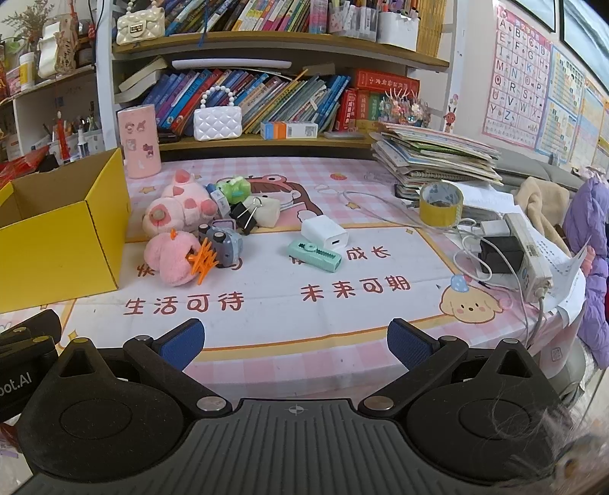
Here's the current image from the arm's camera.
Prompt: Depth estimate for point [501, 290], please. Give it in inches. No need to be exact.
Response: 13 in

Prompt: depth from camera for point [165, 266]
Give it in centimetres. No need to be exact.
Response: 28 cm

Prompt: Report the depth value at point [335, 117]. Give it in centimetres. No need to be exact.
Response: 75 cm

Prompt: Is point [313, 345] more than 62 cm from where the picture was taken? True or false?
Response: False

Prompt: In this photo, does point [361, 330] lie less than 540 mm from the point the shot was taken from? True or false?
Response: True

